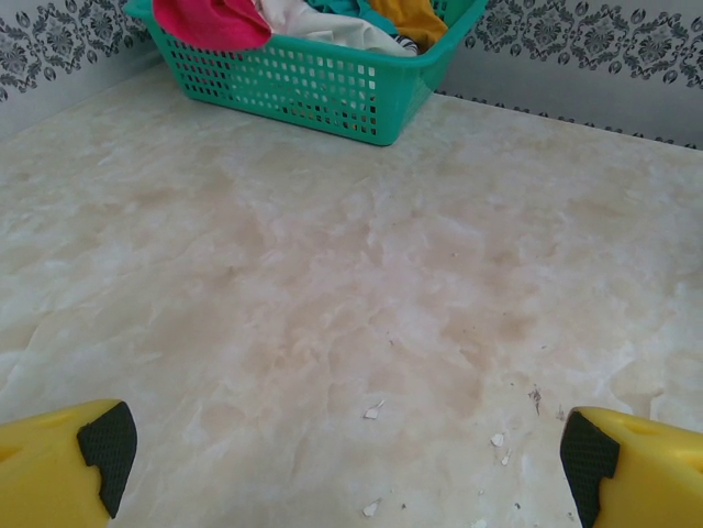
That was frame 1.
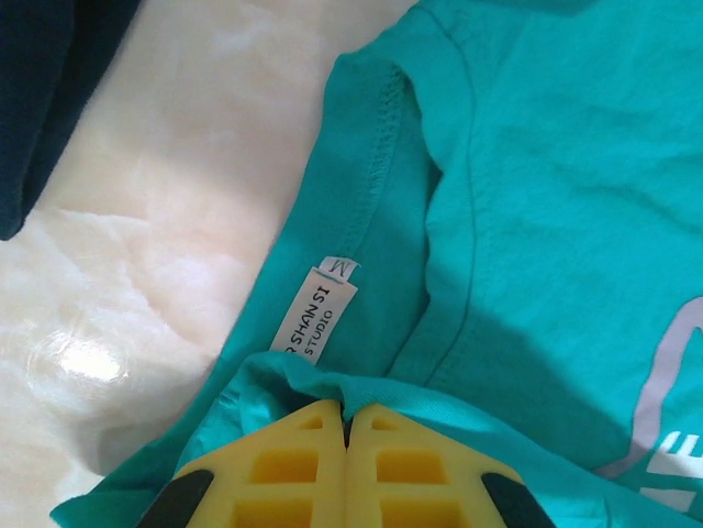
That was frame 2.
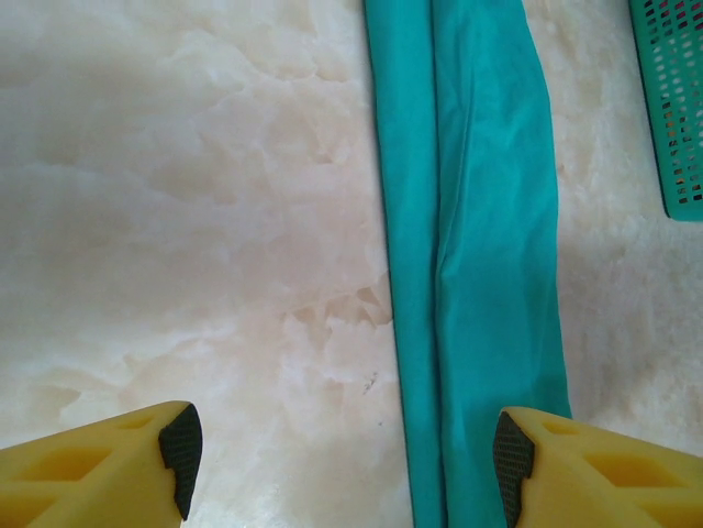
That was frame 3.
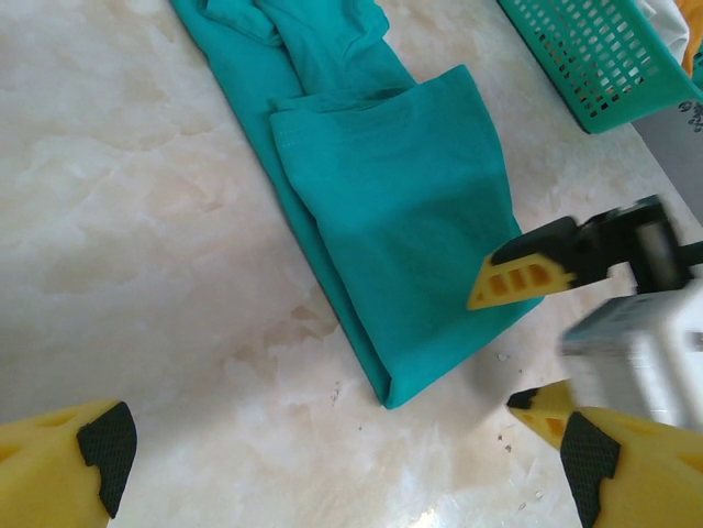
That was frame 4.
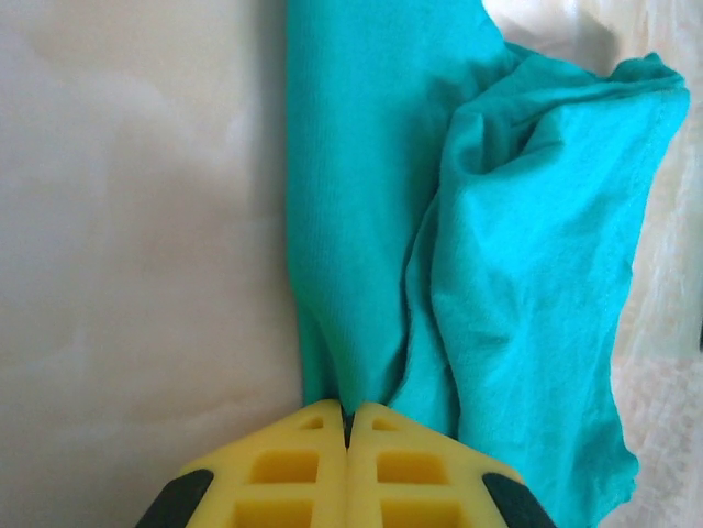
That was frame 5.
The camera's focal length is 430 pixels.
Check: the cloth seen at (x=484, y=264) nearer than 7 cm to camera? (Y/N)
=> N
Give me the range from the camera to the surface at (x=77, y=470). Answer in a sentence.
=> Seen from the camera, the surface at (x=77, y=470) lies at a depth of 6.4 cm.
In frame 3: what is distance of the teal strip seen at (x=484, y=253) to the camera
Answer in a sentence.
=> The distance between the camera and the teal strip seen at (x=484, y=253) comes out to 26.8 cm.
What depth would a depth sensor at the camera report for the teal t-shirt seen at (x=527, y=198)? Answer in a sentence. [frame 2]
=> The teal t-shirt seen at (x=527, y=198) appears at a camera distance of 14.1 cm.
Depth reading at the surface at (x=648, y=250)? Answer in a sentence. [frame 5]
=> The range from the camera to the surface at (x=648, y=250) is 22.9 cm.
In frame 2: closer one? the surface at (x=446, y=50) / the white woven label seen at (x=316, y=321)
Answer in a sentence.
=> Of the two, the surface at (x=446, y=50) and the white woven label seen at (x=316, y=321), the one nearest the camera is the surface at (x=446, y=50).
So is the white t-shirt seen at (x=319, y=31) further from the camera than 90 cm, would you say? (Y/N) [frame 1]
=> N
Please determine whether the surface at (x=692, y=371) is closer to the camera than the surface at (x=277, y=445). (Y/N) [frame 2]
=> N
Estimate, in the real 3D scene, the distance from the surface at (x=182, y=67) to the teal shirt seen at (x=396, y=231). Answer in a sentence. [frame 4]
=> From the surface at (x=182, y=67) to the teal shirt seen at (x=396, y=231) it is 15.3 cm.
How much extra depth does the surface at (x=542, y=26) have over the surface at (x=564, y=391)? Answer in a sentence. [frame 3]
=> The extra depth of the surface at (x=542, y=26) over the surface at (x=564, y=391) is 6.6 cm.
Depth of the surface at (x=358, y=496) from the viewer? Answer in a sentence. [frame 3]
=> Measured from the camera, the surface at (x=358, y=496) is 19.9 cm away.
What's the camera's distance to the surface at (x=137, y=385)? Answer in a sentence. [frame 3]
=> Seen from the camera, the surface at (x=137, y=385) lies at a depth of 15.1 cm.
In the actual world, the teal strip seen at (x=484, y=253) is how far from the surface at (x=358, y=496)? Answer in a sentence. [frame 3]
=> From the teal strip seen at (x=484, y=253) to the surface at (x=358, y=496) it is 15.6 cm.
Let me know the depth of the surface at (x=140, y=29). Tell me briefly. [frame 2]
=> The scene depth at the surface at (x=140, y=29) is 11.0 cm.
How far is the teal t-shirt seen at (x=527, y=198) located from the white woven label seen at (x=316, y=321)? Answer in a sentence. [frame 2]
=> The distance separating the teal t-shirt seen at (x=527, y=198) and the white woven label seen at (x=316, y=321) is roughly 8.0 cm.
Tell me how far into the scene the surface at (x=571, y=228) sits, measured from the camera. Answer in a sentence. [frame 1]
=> The z-distance from the camera to the surface at (x=571, y=228) is 37.4 cm.
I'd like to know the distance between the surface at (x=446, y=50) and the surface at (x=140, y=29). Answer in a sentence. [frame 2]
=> Measured point to point, the surface at (x=446, y=50) and the surface at (x=140, y=29) are 8.1 cm apart.
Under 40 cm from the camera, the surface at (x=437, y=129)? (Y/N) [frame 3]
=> Y
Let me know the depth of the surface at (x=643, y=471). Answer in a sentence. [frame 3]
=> From where the picture was taken, the surface at (x=643, y=471) is about 7.0 cm away.
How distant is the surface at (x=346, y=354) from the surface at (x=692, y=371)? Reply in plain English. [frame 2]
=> Straight-line distance, the surface at (x=692, y=371) to the surface at (x=346, y=354): 14.6 cm.
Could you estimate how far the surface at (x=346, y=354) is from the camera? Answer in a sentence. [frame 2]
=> The distance between the camera and the surface at (x=346, y=354) comes out to 14.7 cm.
